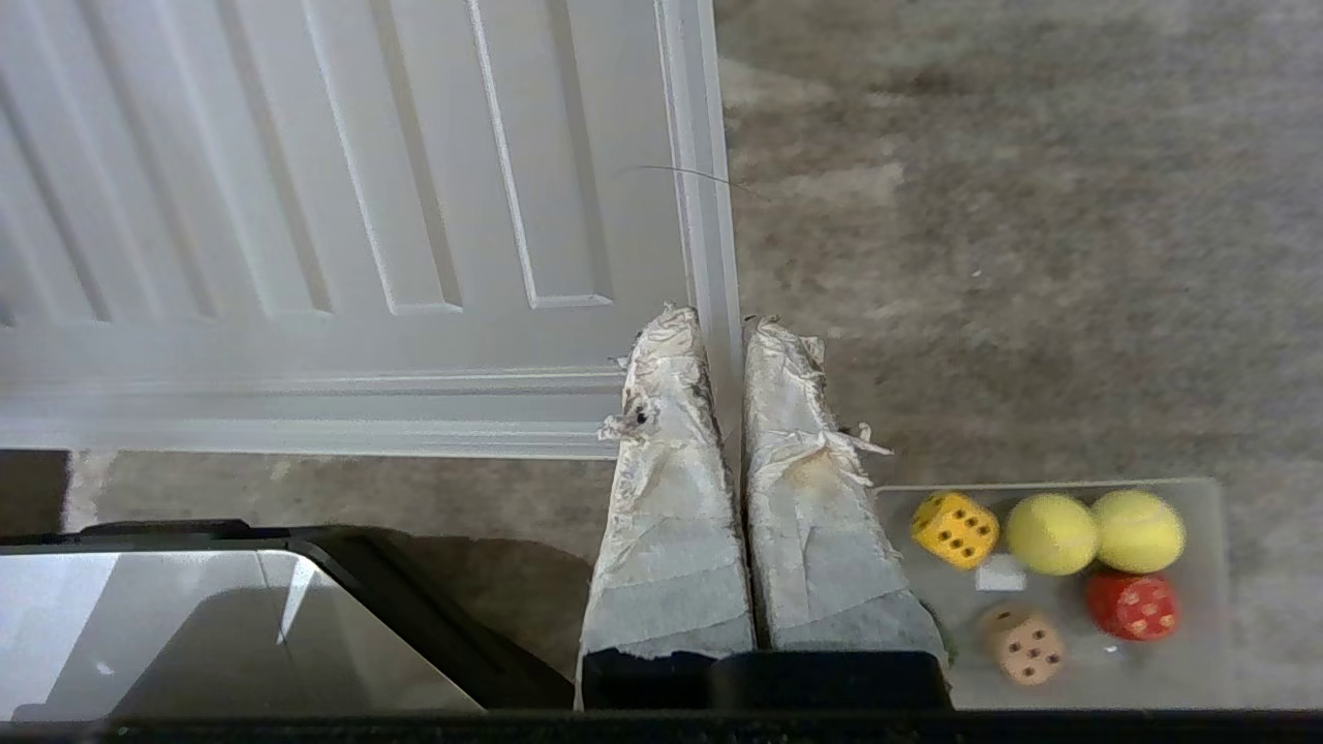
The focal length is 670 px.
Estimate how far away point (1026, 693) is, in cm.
54.6
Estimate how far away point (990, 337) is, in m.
0.61
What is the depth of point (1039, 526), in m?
0.54
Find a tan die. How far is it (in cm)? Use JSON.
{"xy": [1024, 646], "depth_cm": 53.8}
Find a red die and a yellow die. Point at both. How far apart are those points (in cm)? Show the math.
Red die: pixel (1134, 605), depth ~ 53.5 cm
Yellow die: pixel (954, 529), depth ~ 54.4 cm
Offset in the image plane ~ 15.6 cm
Depth offset = 54.4 - 53.5 = 0.9 cm
Distance = sqrt(offset in the image plane**2 + depth offset**2) = sqrt(15.6**2 + 0.9**2) = 15.6 cm
